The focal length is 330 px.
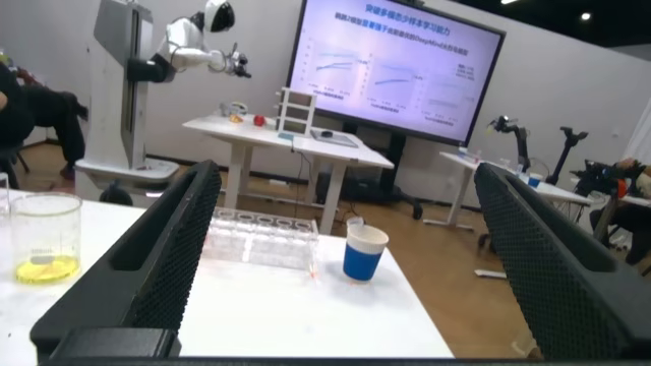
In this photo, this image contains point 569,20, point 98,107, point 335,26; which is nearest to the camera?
point 98,107

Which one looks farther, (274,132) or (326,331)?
(274,132)

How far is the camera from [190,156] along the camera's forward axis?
3559 mm

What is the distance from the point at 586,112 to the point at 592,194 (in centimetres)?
166.2

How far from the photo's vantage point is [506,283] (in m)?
2.366

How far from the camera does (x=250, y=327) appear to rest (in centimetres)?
45.5

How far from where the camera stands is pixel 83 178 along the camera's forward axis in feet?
6.888

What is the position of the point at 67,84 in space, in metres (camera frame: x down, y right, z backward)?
(-0.993, -2.493, -3.189)

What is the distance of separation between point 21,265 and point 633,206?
3.589m

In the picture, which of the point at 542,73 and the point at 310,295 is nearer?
the point at 310,295

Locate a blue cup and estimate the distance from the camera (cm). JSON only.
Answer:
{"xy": [363, 249], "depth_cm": 59.1}

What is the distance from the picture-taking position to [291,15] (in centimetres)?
316.0

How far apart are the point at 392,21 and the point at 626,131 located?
3102 mm

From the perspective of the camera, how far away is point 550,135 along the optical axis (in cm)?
369.5

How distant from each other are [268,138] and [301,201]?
1.353 m

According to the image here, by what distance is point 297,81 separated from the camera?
10.001ft

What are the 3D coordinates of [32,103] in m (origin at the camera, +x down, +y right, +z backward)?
(-0.538, -1.876, -2.106)

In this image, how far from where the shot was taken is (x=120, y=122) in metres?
2.057
